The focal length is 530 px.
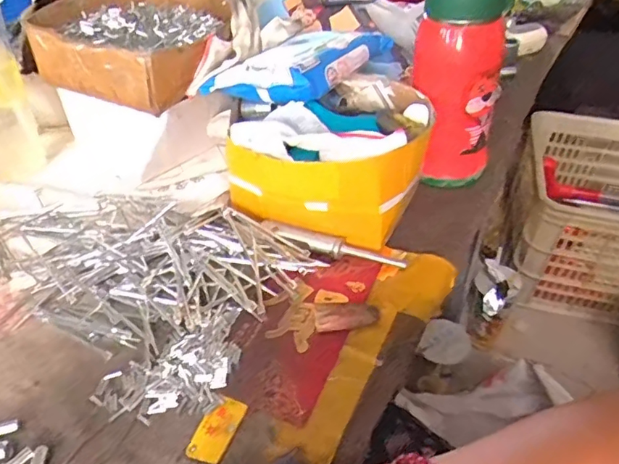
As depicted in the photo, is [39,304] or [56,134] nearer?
[39,304]

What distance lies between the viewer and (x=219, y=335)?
0.408 metres

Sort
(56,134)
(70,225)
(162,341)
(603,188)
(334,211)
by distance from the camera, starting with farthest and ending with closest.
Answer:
(603,188), (56,134), (70,225), (334,211), (162,341)

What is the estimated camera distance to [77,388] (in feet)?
1.249

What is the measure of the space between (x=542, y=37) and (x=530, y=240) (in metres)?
0.448

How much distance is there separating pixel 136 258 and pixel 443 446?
325 millimetres

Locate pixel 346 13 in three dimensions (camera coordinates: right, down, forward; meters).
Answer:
(0.046, -0.268, 0.644)

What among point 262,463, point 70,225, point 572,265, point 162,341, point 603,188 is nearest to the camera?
point 262,463

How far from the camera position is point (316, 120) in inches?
17.53

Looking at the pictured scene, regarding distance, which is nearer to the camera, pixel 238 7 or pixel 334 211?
pixel 334 211

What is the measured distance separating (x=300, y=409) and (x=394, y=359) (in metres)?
0.081

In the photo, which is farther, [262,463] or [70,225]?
[70,225]

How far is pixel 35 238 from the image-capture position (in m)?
0.490

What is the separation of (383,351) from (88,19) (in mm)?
462

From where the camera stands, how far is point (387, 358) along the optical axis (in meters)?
0.388

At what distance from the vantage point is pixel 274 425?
13.79 inches

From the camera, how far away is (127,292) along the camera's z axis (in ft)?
1.420

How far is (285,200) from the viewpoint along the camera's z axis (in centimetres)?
45.8

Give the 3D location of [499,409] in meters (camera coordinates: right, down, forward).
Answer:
(0.308, 0.289, 0.854)

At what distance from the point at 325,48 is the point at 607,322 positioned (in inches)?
37.49

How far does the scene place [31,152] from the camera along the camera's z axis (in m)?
0.579

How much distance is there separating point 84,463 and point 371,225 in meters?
0.275

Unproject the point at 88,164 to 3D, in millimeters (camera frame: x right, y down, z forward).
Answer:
(-252, -78, 601)
